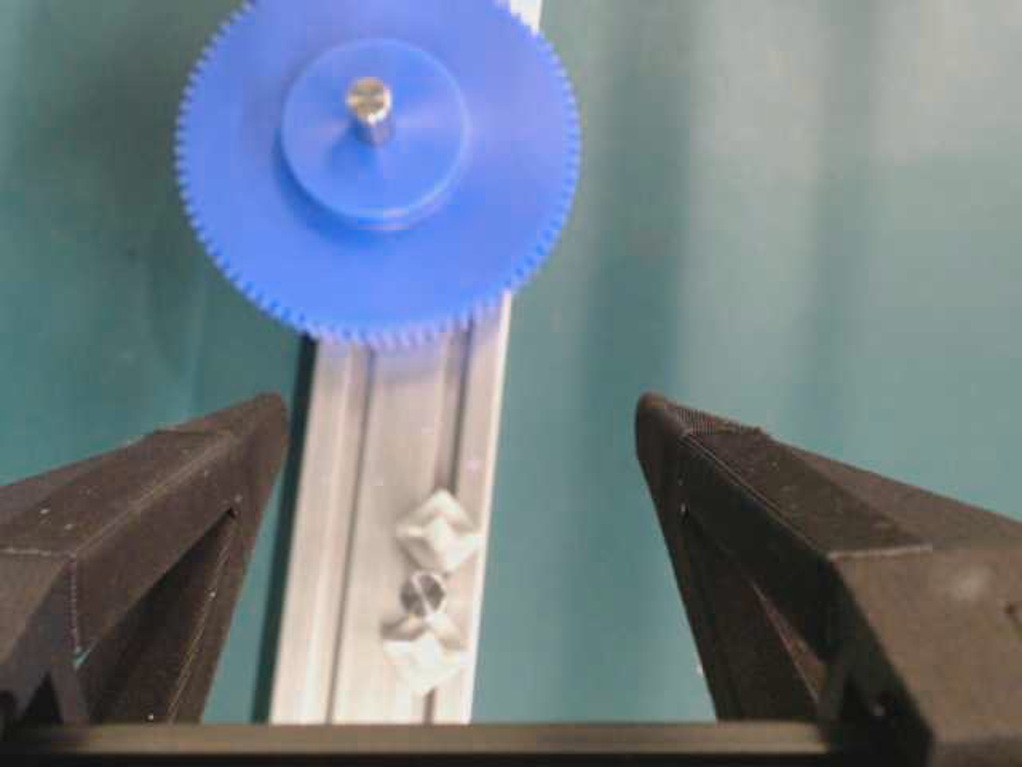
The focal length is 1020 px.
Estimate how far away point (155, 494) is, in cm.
11.6
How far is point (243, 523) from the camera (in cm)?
14.7
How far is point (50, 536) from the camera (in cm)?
10.1
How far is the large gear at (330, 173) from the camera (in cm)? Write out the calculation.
Actual size ≈ 12.5 cm
Endpoints: (179, 173), (578, 173)
Size in the image = 578 - 179 = 399 px
Distance from the camera = focal length * actual size / size in the image = 1020 * 12.5 / 399 = 32.0 cm
